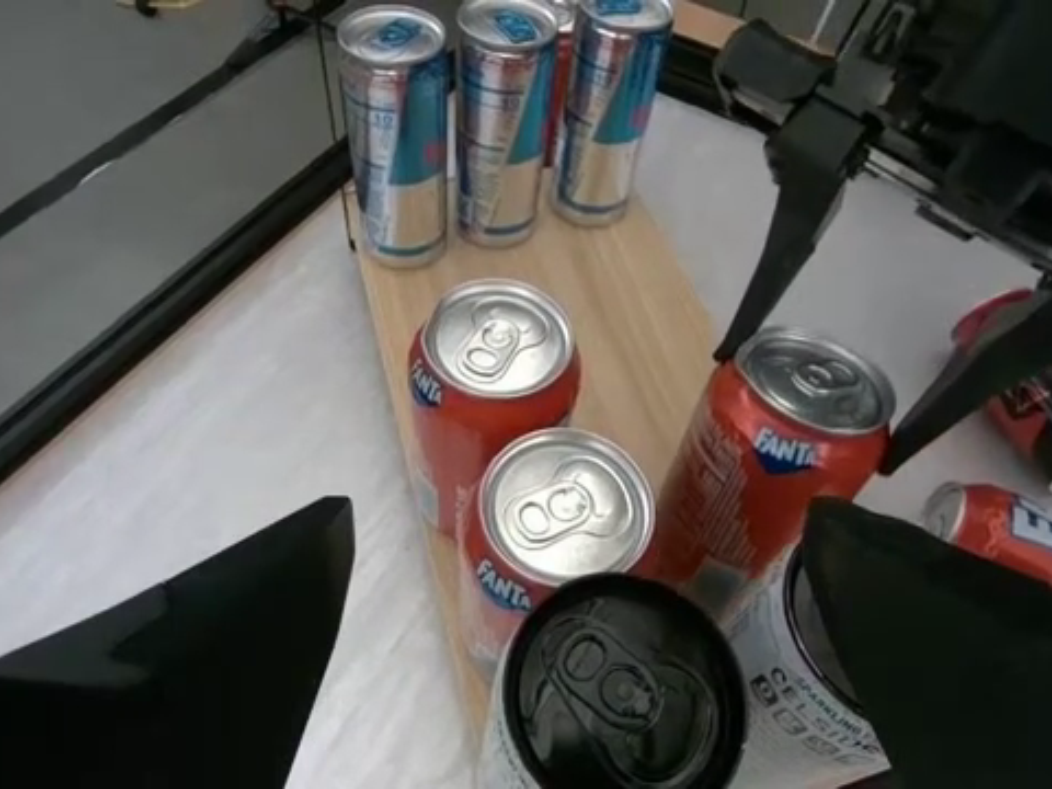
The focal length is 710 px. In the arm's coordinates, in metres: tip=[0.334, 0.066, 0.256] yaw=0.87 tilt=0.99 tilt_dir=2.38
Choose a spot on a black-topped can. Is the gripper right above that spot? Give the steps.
Black-topped can: pixel (616, 684)
Where the gripper would land: (528, 650)
Gap right in the picture: about 0.019 m
Gap up in the picture: about -0.007 m
Picture right, in the arm's axes = (cos(yaw), sin(yaw)) = (cos(0.87), sin(0.87)) = (0.645, 0.764)
Picture up, in the arm's axes = (-sin(yaw), cos(yaw)) = (-0.764, 0.645)
Move = gap right * picture right + gap up * picture up = 0.019 * (0.645, 0.764) + (-0.007) * (-0.764, 0.645) = (0.018, 0.010) m
Target = tip + move = (0.334, 0.066) + (0.018, 0.010) = (0.352, 0.076) m
Distance to move = sqrt(0.018^2 + 0.010^2) = 0.021 m
Lined up (within 0.02 m)? 0.021 >= 0.02, so no
